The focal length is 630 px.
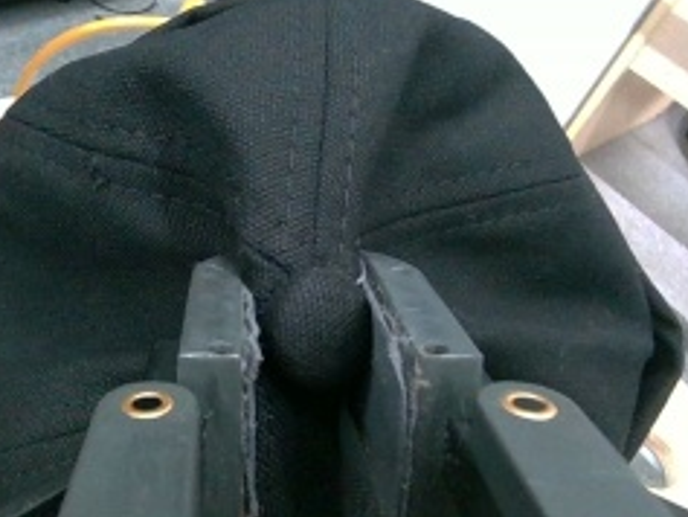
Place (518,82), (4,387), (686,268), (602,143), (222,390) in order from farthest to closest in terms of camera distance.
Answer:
1. (602,143)
2. (686,268)
3. (518,82)
4. (4,387)
5. (222,390)

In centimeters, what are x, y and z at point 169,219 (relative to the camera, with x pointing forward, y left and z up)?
(11.9, 3.4, 0.8)

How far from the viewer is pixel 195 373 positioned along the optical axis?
0.246 ft

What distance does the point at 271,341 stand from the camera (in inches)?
3.72

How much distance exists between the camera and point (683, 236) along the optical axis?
1701mm

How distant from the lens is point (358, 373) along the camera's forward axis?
3.81 inches

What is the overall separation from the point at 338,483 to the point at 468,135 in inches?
3.07

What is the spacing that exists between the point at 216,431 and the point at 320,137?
0.057 m

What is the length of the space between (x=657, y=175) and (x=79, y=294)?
194.2 centimetres

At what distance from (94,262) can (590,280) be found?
104mm

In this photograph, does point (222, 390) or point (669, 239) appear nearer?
point (222, 390)

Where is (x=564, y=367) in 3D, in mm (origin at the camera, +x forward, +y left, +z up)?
(132, -43, -22)

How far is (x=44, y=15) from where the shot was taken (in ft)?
5.225

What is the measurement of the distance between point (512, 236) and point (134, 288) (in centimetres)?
7.7

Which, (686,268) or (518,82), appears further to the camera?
(686,268)

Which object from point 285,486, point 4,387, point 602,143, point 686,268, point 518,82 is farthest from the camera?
point 602,143

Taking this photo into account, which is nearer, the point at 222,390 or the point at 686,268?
the point at 222,390

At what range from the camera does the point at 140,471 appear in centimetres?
5.8

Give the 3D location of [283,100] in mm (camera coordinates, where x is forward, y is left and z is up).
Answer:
(113, 11, 28)

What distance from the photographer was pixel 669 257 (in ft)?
5.372

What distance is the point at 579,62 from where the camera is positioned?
1508 mm

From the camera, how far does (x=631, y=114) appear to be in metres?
1.808
